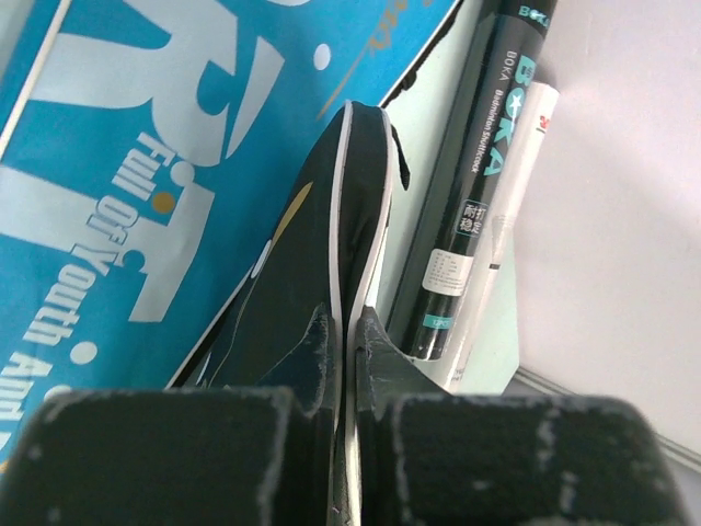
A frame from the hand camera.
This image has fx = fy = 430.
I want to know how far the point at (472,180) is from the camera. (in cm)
42.1
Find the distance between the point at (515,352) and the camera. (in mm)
925
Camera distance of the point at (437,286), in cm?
44.2
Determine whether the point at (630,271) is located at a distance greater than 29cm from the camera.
yes
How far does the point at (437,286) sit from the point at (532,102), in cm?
22.5
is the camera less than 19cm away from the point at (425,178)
no
